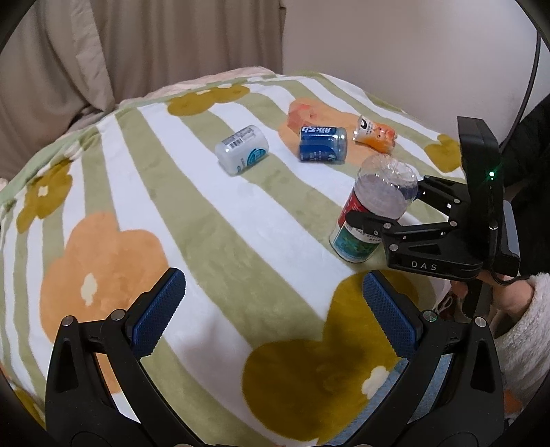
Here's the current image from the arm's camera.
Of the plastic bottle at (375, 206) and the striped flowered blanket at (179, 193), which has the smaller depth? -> Looking at the plastic bottle at (375, 206) and the striped flowered blanket at (179, 193), what sits nearer the lens is the plastic bottle.
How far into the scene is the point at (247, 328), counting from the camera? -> The z-distance from the camera to the point at (247, 328) is 18.3 centimetres.
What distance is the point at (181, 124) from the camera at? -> The distance from the camera to the point at (181, 124) is 41.1 centimetres.
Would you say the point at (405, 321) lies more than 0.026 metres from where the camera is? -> Yes
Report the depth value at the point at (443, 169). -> The estimated depth of the point at (443, 169) from the camera is 35.0 centimetres.
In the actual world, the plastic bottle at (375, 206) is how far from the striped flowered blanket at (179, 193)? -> The straight-line distance between the plastic bottle at (375, 206) and the striped flowered blanket at (179, 193) is 26.7 centimetres.
